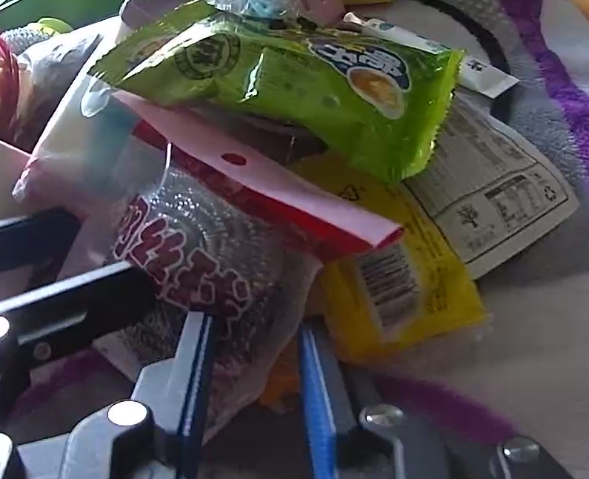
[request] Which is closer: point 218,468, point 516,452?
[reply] point 516,452
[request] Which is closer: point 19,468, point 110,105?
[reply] point 19,468
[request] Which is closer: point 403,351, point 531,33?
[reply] point 403,351
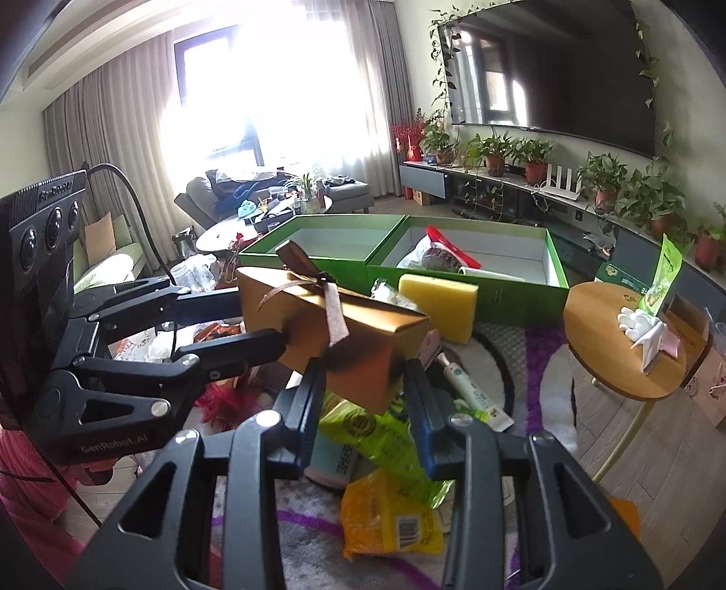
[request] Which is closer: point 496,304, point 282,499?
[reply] point 282,499
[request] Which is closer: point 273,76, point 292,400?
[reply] point 292,400
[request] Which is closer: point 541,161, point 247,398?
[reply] point 247,398
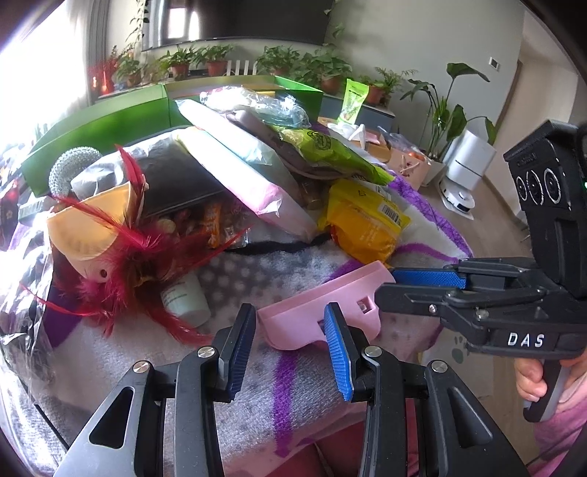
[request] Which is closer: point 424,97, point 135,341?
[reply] point 135,341
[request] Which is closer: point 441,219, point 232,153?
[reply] point 232,153
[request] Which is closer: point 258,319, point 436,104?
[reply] point 258,319
